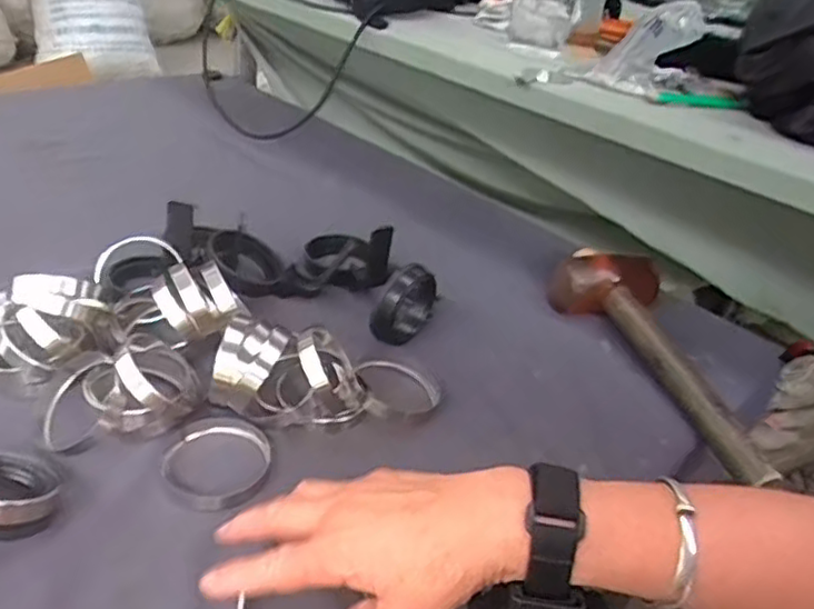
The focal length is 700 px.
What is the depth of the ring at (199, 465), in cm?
47.5
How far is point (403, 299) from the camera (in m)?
0.598
